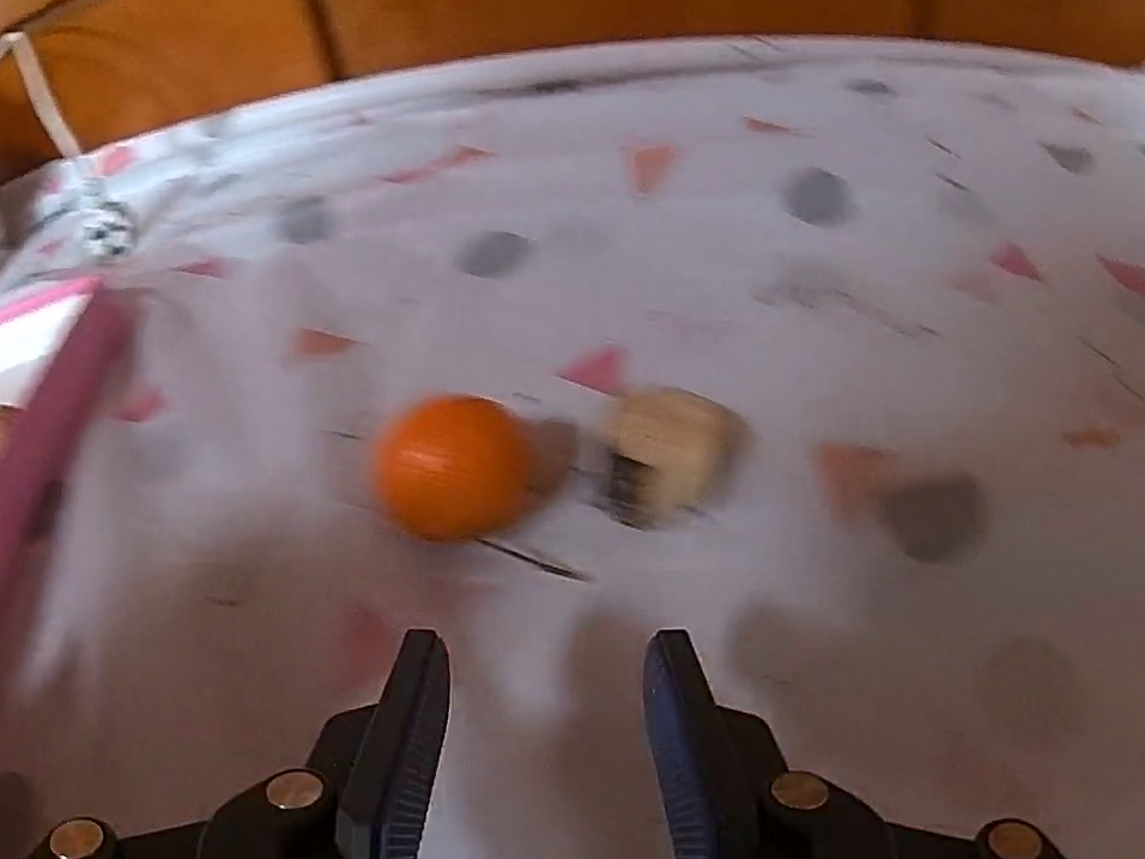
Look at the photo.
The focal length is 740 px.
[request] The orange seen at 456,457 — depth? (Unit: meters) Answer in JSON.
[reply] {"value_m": 0.184}
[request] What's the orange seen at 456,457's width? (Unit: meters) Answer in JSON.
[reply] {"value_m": 0.042}
